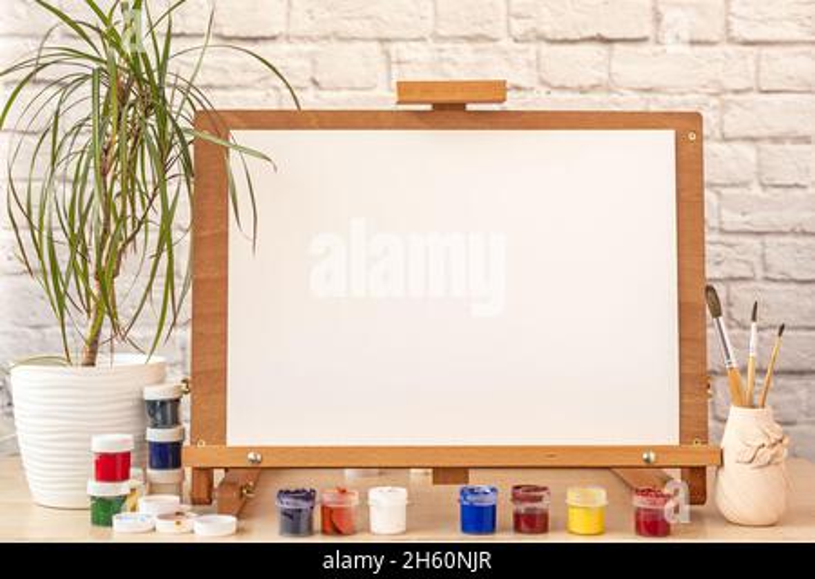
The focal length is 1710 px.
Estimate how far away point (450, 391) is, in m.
1.587
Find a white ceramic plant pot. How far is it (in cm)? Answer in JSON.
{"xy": [76, 420], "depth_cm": 160.1}
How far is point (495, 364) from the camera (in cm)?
158.9
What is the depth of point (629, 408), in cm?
158.5
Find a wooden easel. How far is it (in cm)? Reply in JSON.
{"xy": [435, 456], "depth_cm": 156.3}
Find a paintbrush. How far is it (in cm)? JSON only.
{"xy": [725, 346], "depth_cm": 157.5}
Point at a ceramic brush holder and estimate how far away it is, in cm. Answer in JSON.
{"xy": [752, 469], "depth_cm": 150.9}
